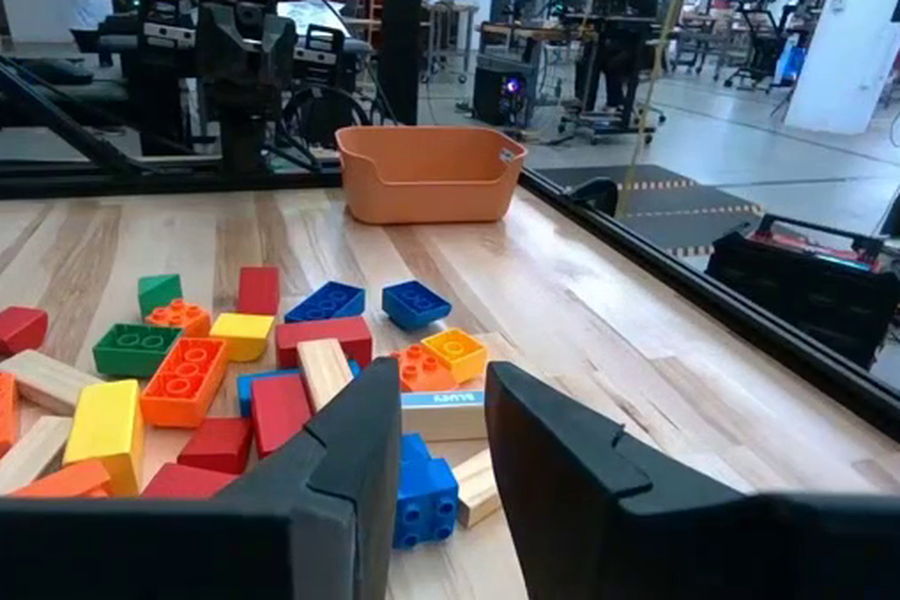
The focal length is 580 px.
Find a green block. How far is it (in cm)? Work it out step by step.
Location: (129, 351)
Opposite edges: (94, 350), (168, 350)
Size in the image = 168 - 94 = 74 px
True size ≈ 4.4 cm
Depth = focal length · true size / size in the image = 580 · 4.4 / 74 = 34.5 cm
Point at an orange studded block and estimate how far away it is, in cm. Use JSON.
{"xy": [425, 376], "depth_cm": 35.2}
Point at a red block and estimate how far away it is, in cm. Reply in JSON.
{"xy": [13, 333], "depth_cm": 37.1}
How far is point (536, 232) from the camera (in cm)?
63.5
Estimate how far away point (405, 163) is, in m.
0.726
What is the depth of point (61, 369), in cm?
34.9
